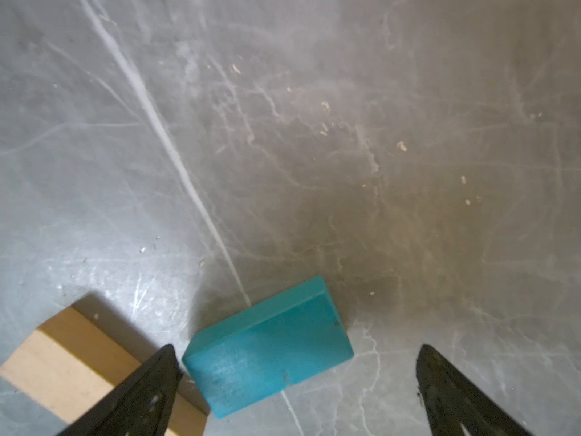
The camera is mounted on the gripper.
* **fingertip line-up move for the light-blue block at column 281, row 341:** 0.3 cm to the left, 0.9 cm up
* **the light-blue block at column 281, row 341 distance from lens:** 9.1 cm
